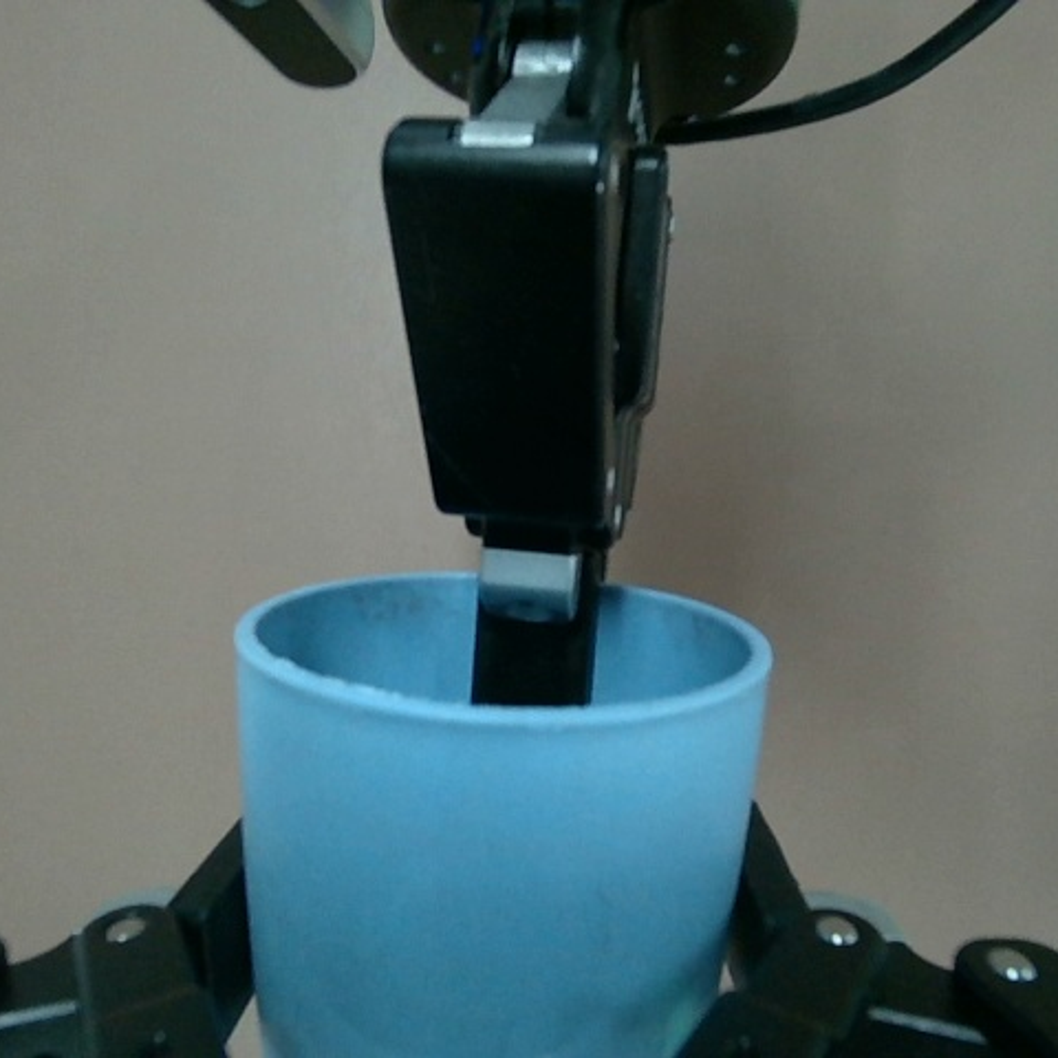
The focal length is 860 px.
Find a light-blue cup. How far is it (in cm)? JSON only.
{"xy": [486, 880], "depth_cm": 9.7}
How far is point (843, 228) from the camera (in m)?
0.513
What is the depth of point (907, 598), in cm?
48.5
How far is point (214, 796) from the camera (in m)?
0.458
